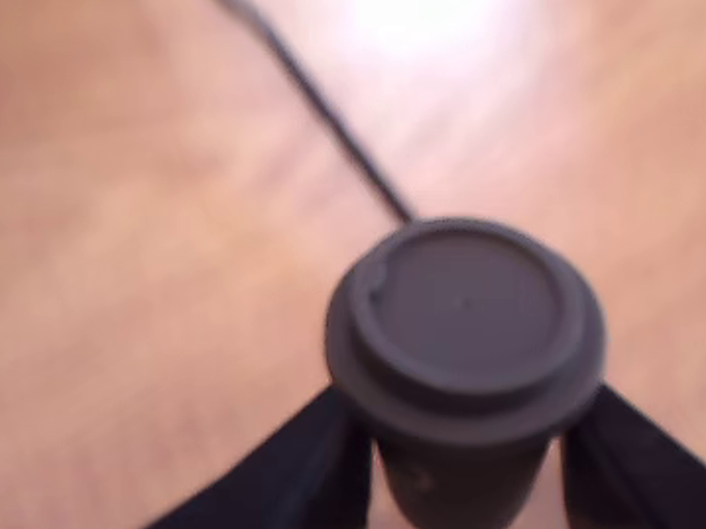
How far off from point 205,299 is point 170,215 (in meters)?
0.029

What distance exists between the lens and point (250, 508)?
93 millimetres

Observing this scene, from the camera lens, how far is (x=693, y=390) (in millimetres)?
218

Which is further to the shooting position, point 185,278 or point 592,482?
point 185,278

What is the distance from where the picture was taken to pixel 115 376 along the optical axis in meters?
0.215

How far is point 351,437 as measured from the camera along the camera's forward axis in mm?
113

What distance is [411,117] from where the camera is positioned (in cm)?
26.5

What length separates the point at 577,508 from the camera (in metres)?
0.114

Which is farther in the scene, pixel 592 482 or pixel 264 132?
pixel 264 132

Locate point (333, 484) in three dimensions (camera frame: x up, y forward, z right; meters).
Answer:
(-0.025, 0.106, -0.002)

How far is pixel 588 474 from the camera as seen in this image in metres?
0.105

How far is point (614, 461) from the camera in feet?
0.321

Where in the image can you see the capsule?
[467,352]

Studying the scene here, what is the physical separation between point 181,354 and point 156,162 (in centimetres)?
6.1

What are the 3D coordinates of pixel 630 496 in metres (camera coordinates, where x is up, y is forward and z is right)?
(-0.023, 0.091, 0.028)
